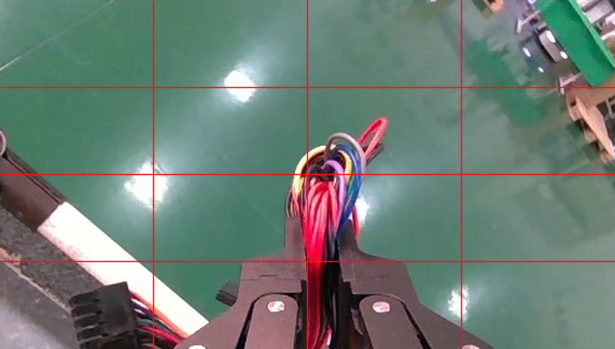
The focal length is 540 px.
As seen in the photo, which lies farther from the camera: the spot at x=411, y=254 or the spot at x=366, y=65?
spot at x=366, y=65
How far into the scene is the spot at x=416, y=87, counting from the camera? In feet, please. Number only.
10.6
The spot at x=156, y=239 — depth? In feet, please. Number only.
4.9
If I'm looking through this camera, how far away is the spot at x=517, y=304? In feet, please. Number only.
9.6
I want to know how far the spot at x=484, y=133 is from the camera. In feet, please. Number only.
12.2
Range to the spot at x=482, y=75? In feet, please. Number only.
13.9
